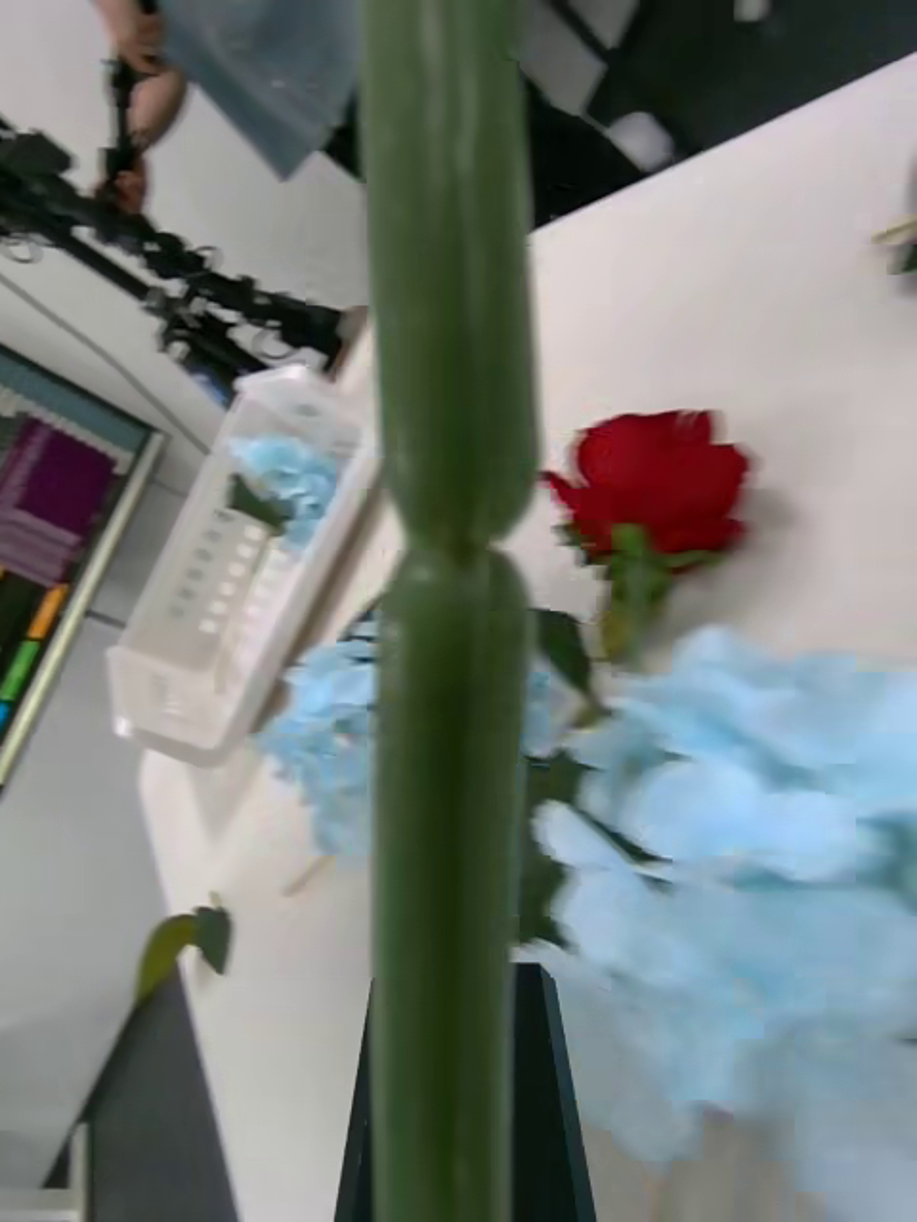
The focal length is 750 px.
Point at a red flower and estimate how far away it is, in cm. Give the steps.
Pixel: (673, 478)
Opposite edges: (551, 488), (744, 479)
Span in pixels = sqrt((744 - 551)^2 + (488 - 479)^2) = 193 px
Real span ≈ 8.0 cm
Distance = focal length * real span / span in pixels = 750 * 8.0 / 193 = 31.1 cm
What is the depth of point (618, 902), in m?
0.180
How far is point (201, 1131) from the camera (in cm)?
202.2
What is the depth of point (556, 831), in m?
0.205
